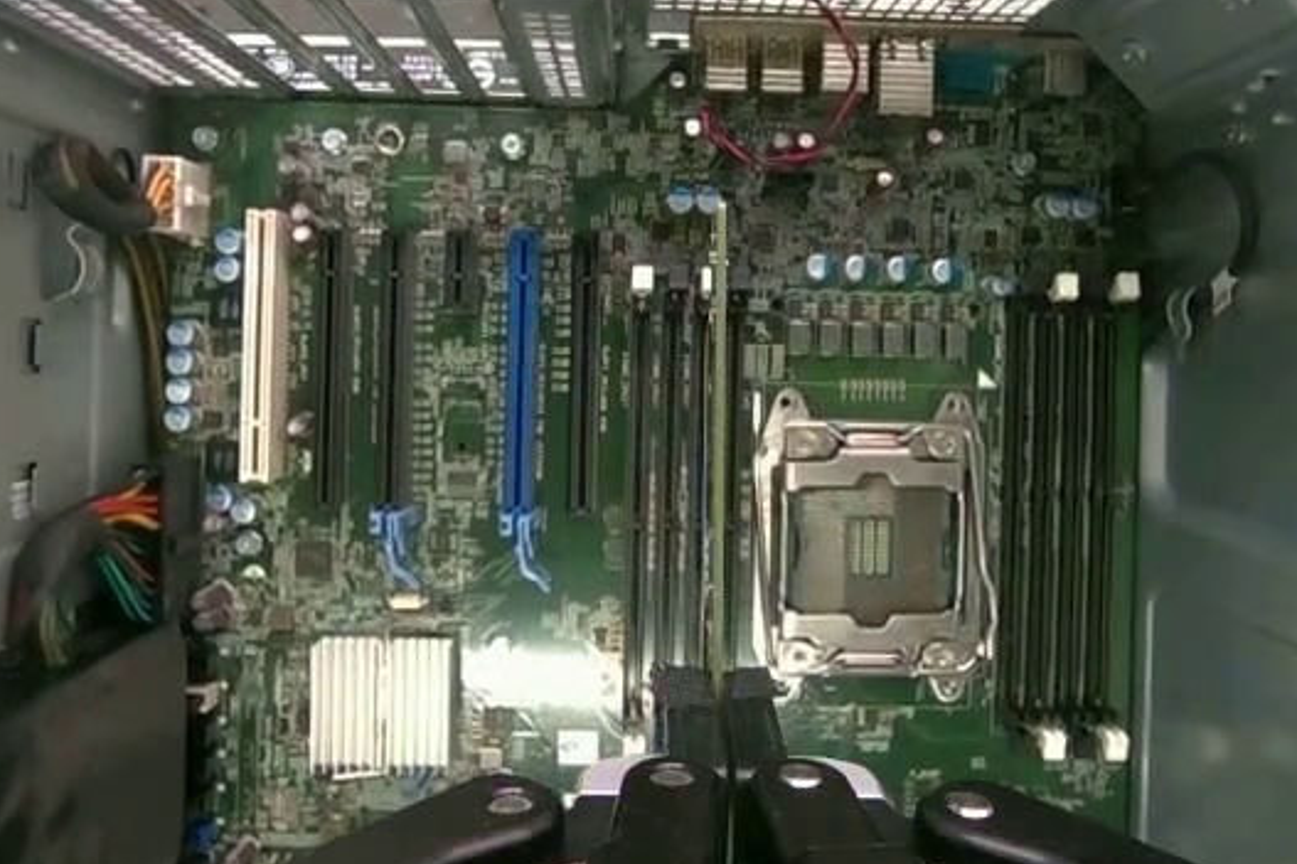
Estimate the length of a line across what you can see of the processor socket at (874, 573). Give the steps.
Physical size ≈ 8.2 cm
Edge pixels: (872, 673), (879, 422)
Apparent size = √((879 - 872)² + (673 - 422)²) = 251 px
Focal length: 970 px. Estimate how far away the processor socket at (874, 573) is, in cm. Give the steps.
Distance from the camera = focal length × physical size / apparent size = 970 × 8.2 / 251 = 31.7 cm
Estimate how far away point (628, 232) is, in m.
0.320
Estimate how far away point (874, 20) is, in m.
0.286
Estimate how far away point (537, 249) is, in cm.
31.3
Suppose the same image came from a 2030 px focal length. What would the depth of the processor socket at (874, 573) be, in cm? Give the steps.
Distance from the camera = focal length × physical size / apparent size = 2030 × 8.2 / 251 = 66.3 cm
